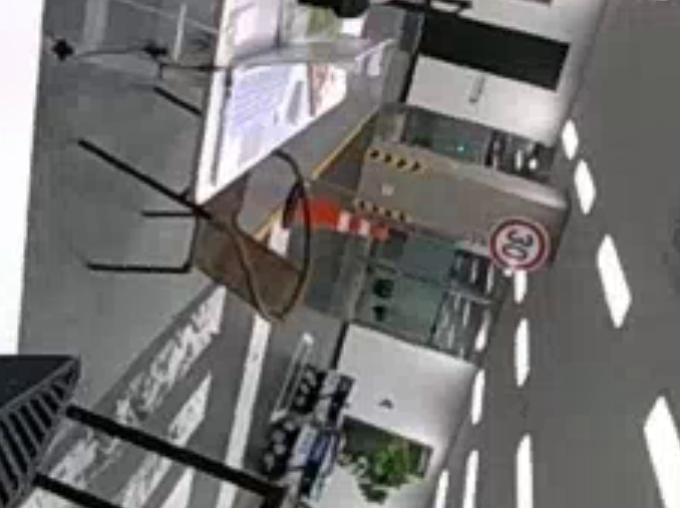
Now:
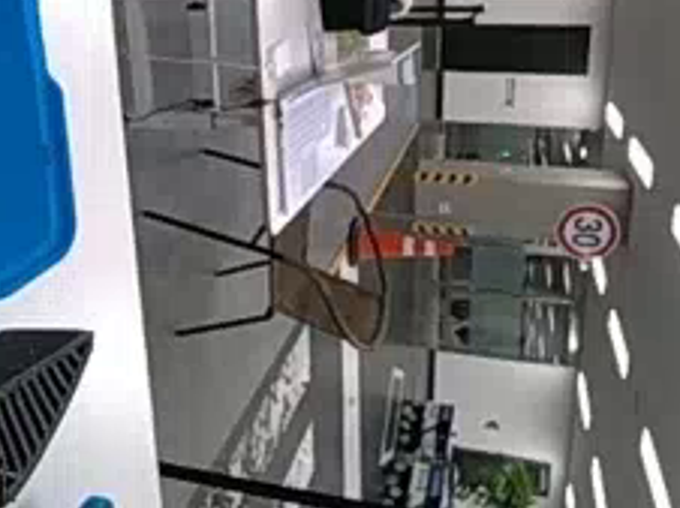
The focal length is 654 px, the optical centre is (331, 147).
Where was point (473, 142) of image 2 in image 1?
[431, 131]
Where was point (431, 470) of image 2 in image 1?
[319, 435]
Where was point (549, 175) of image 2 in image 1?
[495, 180]
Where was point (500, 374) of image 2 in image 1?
[406, 357]
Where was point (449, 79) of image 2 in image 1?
[422, 65]
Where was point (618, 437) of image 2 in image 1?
[500, 437]
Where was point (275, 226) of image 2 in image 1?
[202, 195]
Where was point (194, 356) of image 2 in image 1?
[103, 290]
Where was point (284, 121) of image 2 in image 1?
[233, 90]
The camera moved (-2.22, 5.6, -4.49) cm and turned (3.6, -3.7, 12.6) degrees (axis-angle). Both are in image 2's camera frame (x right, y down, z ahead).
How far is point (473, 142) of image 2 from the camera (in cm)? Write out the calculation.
In image 1: (431, 131)
Lens distortion: small
With the camera's turn undone = (431, 131) rotated by (-3.6, 3.7, -12.6) degrees = (473, 145)
Shift in y = 145 - 142 = 3 px, too small to triangulate
Depth by eye ≈ 1062.2 cm
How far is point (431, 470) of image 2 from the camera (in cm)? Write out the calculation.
In image 1: (319, 435)
Lens distortion: small
With the camera's turn undone = (319, 435) rotated by (-3.6, 3.7, -12.6) degrees = (431, 477)
Shift in y = 477 - 470 = 7 px, too small to triangulate
Depth by eye ≈ 823.1 cm
